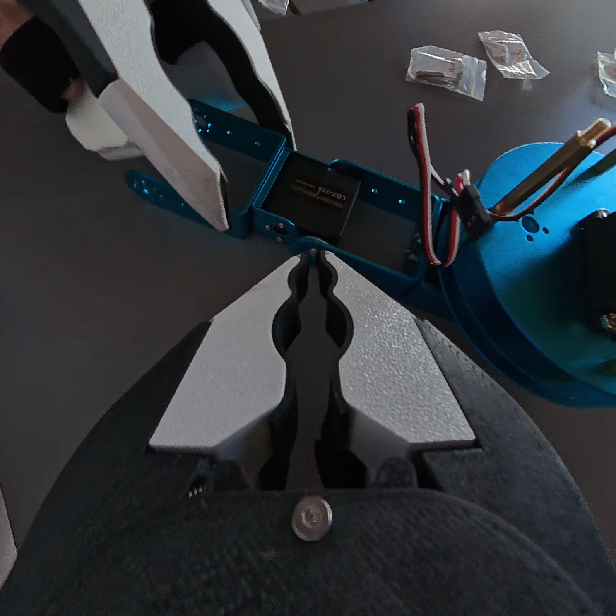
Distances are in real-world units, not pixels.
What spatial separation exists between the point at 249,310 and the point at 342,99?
195mm

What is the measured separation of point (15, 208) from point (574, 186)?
26.8 centimetres

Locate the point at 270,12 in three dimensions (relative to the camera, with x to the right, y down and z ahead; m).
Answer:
(-0.088, -0.717, 0.756)

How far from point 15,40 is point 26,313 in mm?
108

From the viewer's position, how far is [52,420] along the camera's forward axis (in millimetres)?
143

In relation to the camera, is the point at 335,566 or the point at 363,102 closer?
the point at 335,566

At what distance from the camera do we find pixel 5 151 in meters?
0.177

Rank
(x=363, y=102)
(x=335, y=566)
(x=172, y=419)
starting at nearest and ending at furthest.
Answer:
(x=335, y=566)
(x=172, y=419)
(x=363, y=102)

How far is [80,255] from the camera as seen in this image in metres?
0.165

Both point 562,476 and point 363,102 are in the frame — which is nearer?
point 562,476

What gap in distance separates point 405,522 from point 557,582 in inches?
0.78

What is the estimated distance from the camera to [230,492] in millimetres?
59

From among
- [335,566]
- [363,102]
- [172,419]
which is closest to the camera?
[335,566]

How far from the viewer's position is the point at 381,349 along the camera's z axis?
0.282ft

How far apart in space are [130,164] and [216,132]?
5.1 centimetres

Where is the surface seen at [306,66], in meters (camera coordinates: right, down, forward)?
(0.000, -0.175, 0.228)

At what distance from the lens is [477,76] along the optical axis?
0.244 m

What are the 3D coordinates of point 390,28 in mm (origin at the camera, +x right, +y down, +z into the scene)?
(68, -230, 254)

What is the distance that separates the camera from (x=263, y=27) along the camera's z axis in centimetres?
23.5

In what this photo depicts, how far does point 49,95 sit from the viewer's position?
0.438 feet

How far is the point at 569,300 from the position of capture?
12.5cm

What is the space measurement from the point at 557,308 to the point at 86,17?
18.8 centimetres
